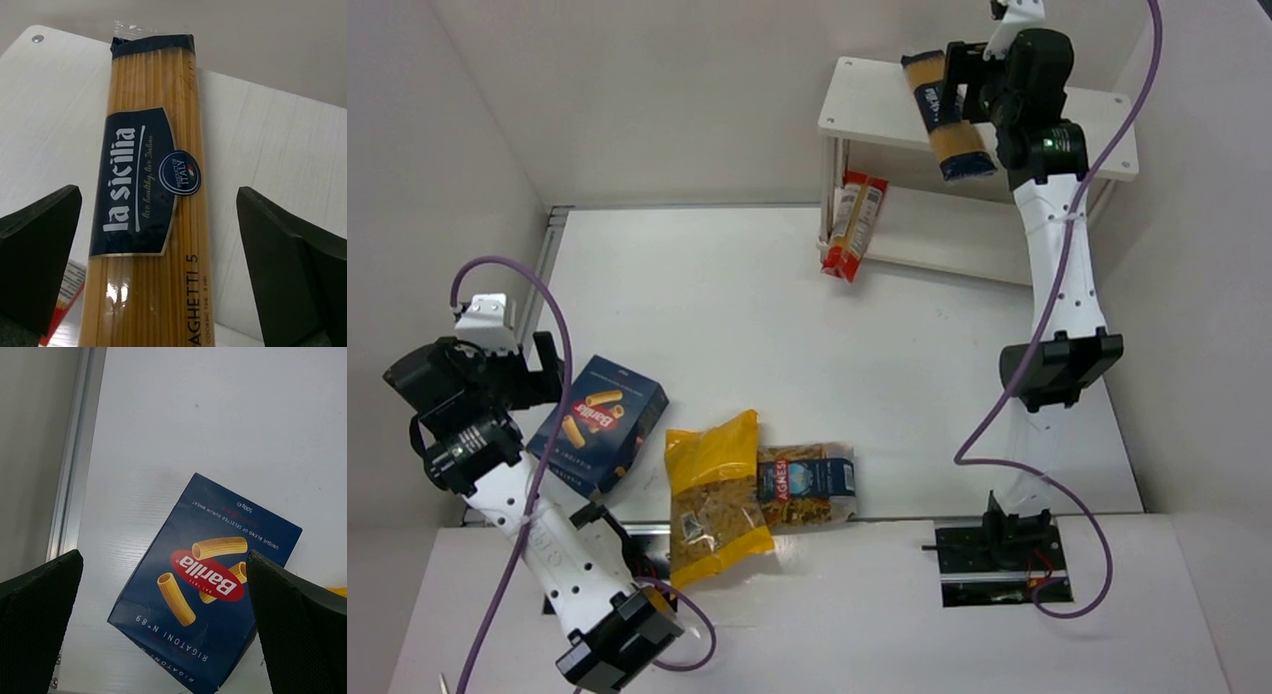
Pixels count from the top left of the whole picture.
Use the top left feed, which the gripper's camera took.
- how much further forward from the fingertips to the red-and-white narrow pack @ (x=70, y=287)
[A] 0.055m
[B] 0.116m
- A
- In this image, how far are the gripper's fingertips from the dark blue label @ (x=147, y=227)?
[A] 0.044m
[B] 0.117m
[C] 0.071m
- A
- Is the red-and-white narrow pack @ (x=70, y=287) left or right of the gripper, and by how much?
[A] 0.133m left
[B] 0.133m right
- A
